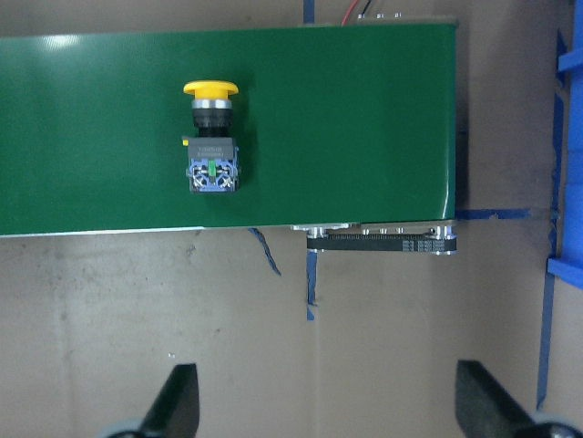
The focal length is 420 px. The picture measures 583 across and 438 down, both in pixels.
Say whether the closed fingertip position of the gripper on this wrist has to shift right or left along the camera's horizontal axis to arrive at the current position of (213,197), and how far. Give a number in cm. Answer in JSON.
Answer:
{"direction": "left", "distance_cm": 7.6}

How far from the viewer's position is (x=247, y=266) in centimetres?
41.9

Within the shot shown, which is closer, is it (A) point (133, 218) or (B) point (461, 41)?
(A) point (133, 218)

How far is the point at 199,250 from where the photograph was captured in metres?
0.416

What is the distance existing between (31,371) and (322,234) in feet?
1.072

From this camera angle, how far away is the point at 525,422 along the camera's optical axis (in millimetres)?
109

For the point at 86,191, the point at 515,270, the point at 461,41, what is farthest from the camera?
the point at 515,270

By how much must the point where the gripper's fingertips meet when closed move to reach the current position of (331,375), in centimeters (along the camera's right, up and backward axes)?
(2.7, -10.2, -27.3)

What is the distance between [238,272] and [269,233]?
5.0cm

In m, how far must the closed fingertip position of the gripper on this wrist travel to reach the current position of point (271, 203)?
0.198

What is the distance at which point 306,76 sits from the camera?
1.089 ft

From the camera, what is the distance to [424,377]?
0.436m

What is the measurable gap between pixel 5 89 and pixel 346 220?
0.941 ft

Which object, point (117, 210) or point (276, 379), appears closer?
point (117, 210)

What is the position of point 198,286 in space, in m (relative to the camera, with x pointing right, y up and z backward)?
(-0.094, -0.067, -0.420)

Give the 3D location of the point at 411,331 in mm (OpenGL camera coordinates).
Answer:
(119, -114, -430)

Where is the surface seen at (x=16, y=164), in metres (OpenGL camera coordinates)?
(-0.220, 0.043, -0.335)

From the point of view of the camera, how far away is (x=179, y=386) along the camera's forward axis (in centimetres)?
12.8

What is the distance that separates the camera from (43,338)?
0.422 meters

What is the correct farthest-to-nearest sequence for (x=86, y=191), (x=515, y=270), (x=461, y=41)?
1. (x=515, y=270)
2. (x=461, y=41)
3. (x=86, y=191)

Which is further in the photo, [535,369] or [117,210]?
[535,369]

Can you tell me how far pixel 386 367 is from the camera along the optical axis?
433 millimetres

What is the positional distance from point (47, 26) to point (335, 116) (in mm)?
278

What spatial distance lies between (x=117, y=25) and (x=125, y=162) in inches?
5.64

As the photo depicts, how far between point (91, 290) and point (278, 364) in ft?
0.655

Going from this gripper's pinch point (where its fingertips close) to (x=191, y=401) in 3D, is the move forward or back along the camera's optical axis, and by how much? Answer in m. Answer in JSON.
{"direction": "back", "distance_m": 0.023}

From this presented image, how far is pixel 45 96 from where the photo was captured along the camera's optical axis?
329 mm
